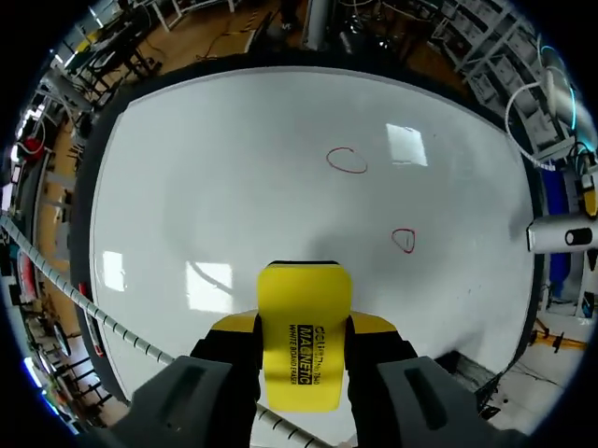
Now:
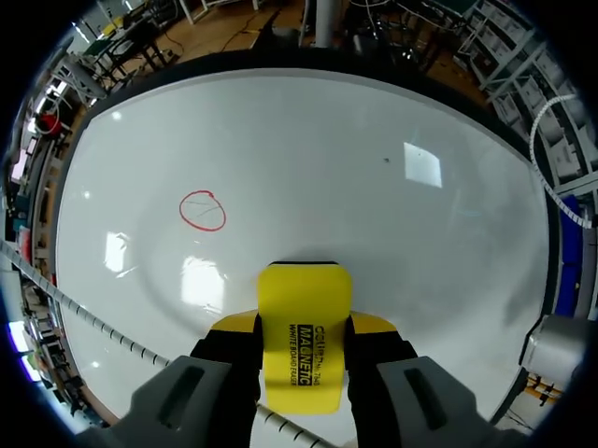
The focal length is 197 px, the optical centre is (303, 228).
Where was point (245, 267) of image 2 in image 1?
[385, 194]
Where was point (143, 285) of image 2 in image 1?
[291, 228]
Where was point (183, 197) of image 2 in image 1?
[327, 152]
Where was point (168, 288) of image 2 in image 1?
[325, 222]
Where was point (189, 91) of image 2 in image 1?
[287, 77]
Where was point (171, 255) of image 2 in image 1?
[325, 194]
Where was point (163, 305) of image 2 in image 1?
[320, 239]
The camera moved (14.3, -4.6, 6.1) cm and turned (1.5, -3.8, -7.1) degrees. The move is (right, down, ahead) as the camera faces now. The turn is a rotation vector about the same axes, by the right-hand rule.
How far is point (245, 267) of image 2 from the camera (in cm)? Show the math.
Same point in image 1: (385, 194)
Lens distortion: small
Corrected for the turn = (385, 194) rotated by (-1.5, 3.8, 7.1) degrees = (404, 210)
Shift in x = 404 − 245 = 159 px
Pixels from centre = 404 − 303 = 101 px
Depth = (focal length × move right − pixels from centre × move ahead) ÷ shift = (197 × 14.3 − 101 × 6.1) ÷ 159 = (2817.1 − 616.1) ÷ 159 = 2201 ÷ 159 = 13.8 cm
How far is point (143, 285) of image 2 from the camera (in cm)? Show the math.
Same point in image 1: (291, 228)
Lens distortion: too large to triangulate
Depth by eye ≈ 12.7 cm
